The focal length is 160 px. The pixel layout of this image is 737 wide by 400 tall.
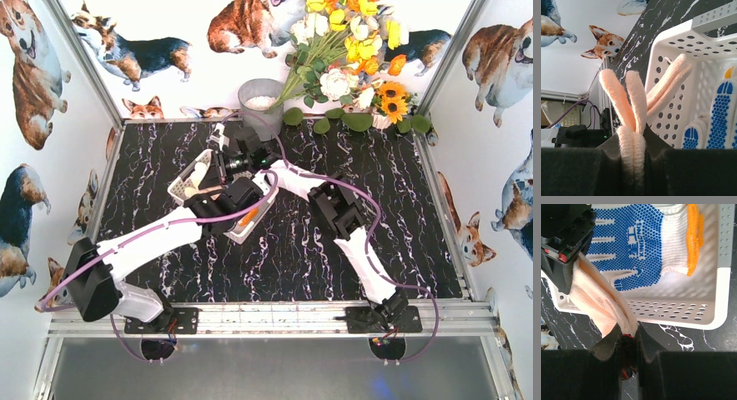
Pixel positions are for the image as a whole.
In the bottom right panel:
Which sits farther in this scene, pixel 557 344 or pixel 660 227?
pixel 557 344

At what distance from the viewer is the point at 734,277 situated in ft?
0.731

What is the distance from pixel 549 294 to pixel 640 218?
1.208 ft

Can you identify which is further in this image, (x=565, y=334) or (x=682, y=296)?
(x=565, y=334)

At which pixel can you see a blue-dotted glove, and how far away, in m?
[638,245], 0.241 m

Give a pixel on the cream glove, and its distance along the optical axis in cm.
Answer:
(602, 306), 17.7 cm

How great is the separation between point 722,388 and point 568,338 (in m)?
0.506

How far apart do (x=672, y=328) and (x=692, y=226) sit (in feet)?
0.554

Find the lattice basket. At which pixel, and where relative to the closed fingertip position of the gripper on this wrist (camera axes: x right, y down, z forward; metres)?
(724,285), offset (0.090, -0.035, 0.008)

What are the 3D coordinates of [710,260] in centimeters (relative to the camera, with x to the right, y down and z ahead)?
(10.0, -5.9, 22.9)

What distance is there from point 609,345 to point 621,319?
2.20 inches

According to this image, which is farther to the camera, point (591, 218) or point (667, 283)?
point (667, 283)

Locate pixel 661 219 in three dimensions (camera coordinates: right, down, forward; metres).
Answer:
(0.030, -0.111, 0.215)

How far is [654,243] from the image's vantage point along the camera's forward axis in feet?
0.758

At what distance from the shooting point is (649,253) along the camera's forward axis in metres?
0.233

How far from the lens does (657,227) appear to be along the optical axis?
0.220 metres

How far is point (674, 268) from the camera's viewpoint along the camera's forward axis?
21.8cm

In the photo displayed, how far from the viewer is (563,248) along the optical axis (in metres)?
0.132

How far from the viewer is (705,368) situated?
0.032 meters

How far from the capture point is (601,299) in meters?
0.171
